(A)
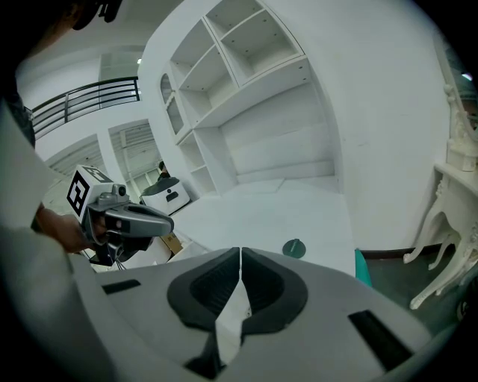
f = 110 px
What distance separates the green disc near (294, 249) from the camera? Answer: 23.2 centimetres
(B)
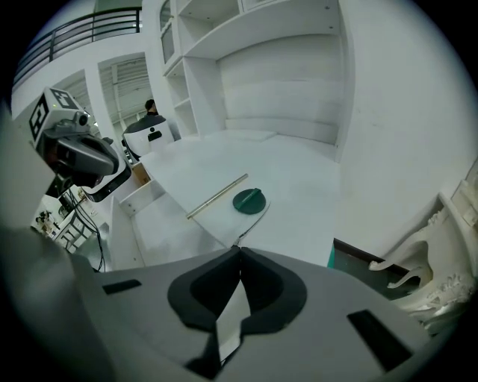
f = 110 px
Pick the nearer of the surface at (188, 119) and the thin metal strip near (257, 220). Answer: The thin metal strip near (257, 220)
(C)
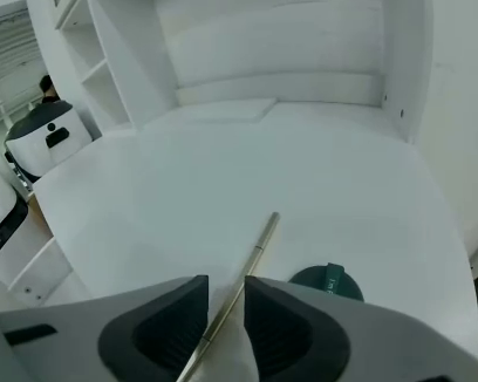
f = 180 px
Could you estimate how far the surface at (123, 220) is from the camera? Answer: 19.0 centimetres
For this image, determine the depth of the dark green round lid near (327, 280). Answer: 10.2 centimetres
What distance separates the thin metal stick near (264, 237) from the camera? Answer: 15.1 centimetres
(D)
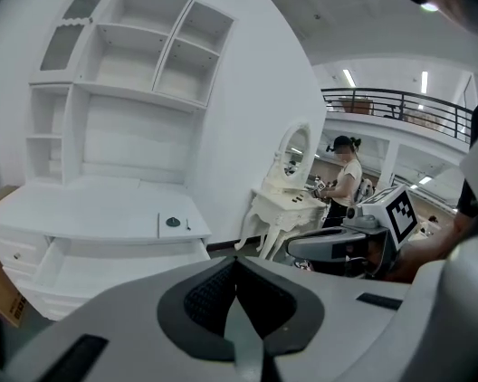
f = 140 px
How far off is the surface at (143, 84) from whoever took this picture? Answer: 58.6 centimetres
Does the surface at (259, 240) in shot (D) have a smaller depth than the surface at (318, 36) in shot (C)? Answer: Nope
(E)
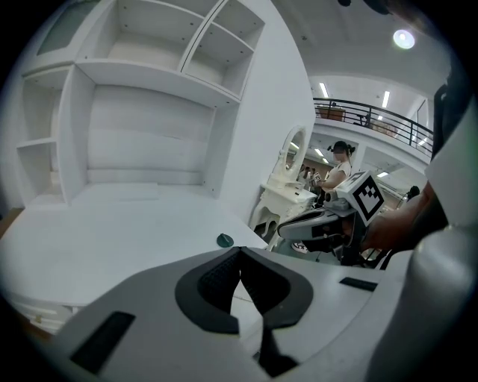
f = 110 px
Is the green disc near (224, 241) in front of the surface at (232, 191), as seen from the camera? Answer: Yep
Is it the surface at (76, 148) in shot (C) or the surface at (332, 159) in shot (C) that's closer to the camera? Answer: The surface at (332, 159) in shot (C)
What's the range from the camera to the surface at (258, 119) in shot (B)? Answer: 57.3 centimetres
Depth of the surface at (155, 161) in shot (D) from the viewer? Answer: 81.9 centimetres
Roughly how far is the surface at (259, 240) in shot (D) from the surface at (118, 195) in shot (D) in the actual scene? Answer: 166.7 centimetres
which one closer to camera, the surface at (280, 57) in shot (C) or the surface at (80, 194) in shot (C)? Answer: The surface at (80, 194) in shot (C)
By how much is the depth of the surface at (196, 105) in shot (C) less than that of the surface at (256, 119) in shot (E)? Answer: 25.3 centimetres
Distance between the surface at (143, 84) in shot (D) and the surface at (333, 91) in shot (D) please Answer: 492.1 centimetres
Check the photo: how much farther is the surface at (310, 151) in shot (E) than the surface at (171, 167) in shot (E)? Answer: 341.0 centimetres
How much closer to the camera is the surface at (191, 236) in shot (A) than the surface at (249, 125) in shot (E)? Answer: 38.2 centimetres
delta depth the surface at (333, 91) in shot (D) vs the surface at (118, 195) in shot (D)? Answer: 262.3 centimetres
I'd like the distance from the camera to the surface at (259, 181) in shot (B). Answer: 23.7 centimetres
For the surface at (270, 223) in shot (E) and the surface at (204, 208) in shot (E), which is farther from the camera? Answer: The surface at (270, 223) in shot (E)
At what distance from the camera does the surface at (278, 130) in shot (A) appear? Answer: 59.1 centimetres
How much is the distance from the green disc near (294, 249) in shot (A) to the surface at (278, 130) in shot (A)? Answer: 61.9 centimetres
